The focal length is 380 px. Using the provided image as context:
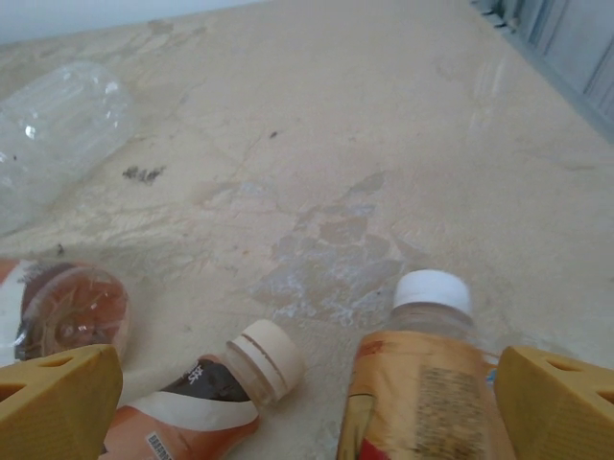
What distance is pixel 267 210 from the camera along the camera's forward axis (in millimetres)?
240

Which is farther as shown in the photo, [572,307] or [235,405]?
[572,307]

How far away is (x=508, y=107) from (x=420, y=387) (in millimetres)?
244

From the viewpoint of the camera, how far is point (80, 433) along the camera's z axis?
3.13 inches

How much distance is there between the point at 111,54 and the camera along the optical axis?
397 mm

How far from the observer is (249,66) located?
352 mm

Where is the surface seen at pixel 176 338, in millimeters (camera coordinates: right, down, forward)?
(-66, 57, 193)

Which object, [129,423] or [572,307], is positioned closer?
[129,423]

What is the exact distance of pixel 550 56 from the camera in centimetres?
37.3

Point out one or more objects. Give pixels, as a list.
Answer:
- clear bottle [58, 134]

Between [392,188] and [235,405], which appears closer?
[235,405]

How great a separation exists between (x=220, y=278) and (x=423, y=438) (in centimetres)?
13.8

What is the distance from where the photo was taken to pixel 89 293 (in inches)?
6.27

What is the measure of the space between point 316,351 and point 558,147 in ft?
0.689

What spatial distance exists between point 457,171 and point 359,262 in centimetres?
9.5

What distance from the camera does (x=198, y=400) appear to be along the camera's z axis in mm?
136

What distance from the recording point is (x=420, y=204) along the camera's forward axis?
0.757ft

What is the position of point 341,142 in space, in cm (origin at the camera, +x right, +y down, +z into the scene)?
(2.6, -6.2, 27.3)
